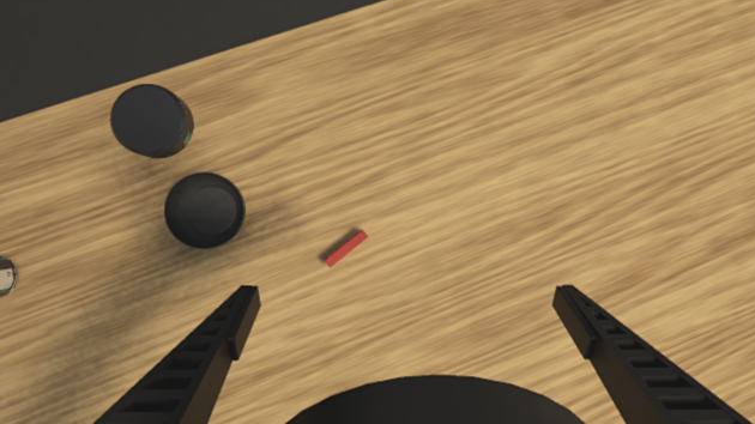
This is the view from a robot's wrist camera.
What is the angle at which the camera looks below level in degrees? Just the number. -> 85
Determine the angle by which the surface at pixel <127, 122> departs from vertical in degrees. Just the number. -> 90
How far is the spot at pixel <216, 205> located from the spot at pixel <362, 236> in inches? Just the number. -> 7
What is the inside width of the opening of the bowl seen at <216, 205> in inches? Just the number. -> 4
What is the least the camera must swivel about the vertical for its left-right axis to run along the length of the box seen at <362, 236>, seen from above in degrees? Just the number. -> 39
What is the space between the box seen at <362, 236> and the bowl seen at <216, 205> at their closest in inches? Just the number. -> 4
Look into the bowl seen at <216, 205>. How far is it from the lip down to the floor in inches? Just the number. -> 1
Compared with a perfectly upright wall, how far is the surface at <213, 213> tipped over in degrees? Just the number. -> 90
